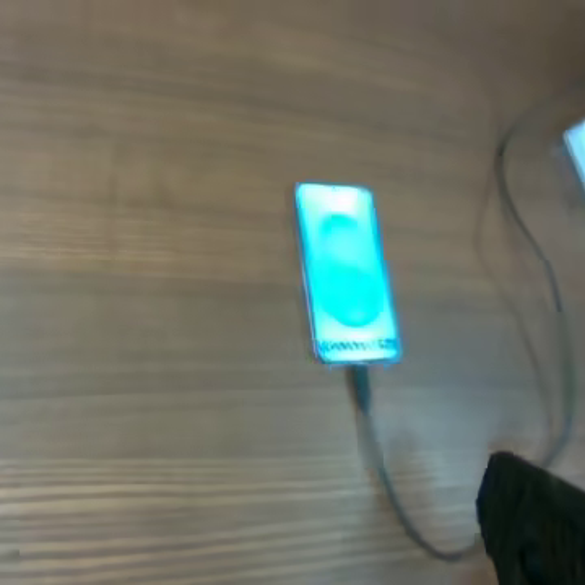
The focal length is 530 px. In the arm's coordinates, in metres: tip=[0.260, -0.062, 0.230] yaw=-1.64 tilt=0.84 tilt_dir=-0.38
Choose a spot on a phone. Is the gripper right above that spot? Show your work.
Phone: at (355, 333)
Where the gripper would land: (95, 474)
Offset right in the picture ≈ 0.182 m
Offset up in the picture ≈ 0.103 m
Picture right, in the arm's axes = (cos(yaw), sin(yaw)) = (cos(-1.64), sin(-1.64)) = (-0.069, -0.998)
Picture up, in the arm's axes = (-sin(yaw), cos(yaw)) = (0.998, -0.069)
Move = offset right × picture right + offset up × picture up = 0.182 × (-0.069, -0.998) + 0.103 × (0.998, -0.069) = (0.090, -0.189) m
Target = tip + move = (0.260, -0.062) + (0.090, -0.189) = (0.350, -0.251) m
Length of the move = √(0.090² + (-0.189)²) = 0.209 m
Lined up (within 0.02 m)? 0.209 ≥ 0.02, so no
